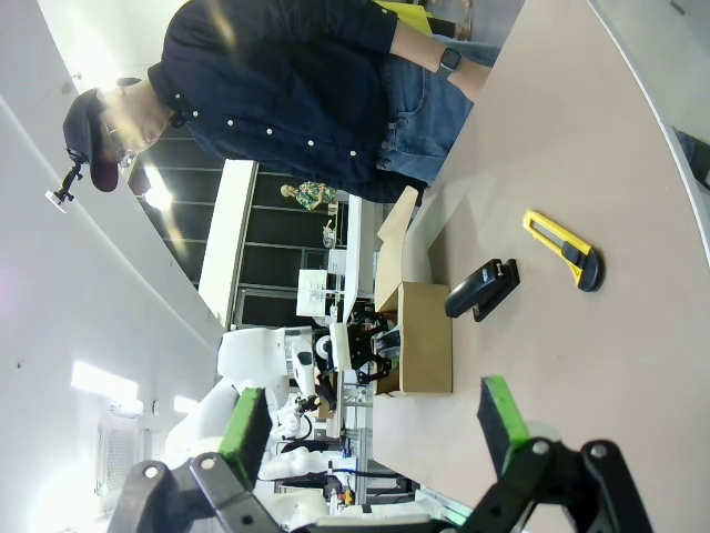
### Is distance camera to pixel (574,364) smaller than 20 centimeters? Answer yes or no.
No

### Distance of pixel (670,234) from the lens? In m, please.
0.216 meters

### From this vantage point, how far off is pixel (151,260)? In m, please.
3.402 meters

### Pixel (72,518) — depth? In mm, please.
1812 millimeters

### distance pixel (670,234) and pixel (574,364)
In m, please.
0.151 meters

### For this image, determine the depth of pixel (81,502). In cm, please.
196.4 centimeters

